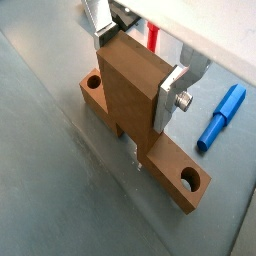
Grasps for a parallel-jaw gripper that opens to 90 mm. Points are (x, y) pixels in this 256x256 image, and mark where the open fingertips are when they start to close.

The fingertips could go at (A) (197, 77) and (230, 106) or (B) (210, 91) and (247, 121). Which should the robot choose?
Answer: B

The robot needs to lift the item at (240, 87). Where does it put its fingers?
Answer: [[205, 107], [233, 133]]

